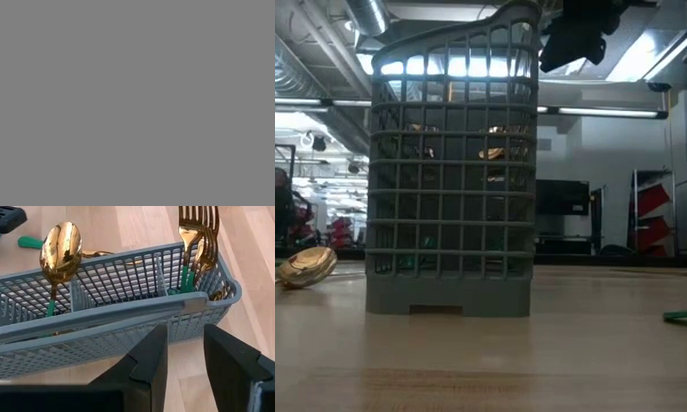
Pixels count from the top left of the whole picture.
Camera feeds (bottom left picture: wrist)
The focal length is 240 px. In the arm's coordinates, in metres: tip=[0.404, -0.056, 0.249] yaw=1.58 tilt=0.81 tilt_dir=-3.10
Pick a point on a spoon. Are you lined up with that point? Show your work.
Spoon: at (59, 251)
Spot straight below the gripper: (177, 390)
Offset right in the image ≈ -0.127 m
Offset up in the image ≈ 0.128 m
Image right, in the arm's axes = (cos(yaw), sin(yaw)) = (cos(1.58), sin(1.58)) = (-0.009, 1.000)
Image up, in the arm's axes = (-sin(yaw), cos(yaw)) = (-1.000, -0.009)
Move = offset right × image right + offset up × image up = -0.127 × (-0.009, 1.000) + 0.128 × (-1.000, -0.009) = (-0.127, -0.128) m
Target = tip + move = (0.404, -0.056) + (-0.127, -0.128) = (0.277, -0.184) m
Distance to move = √((-0.127)² + (-0.128)²) = 0.180 m
Lined up (within 0.02 m)? 0.180 ≥ 0.02, so no
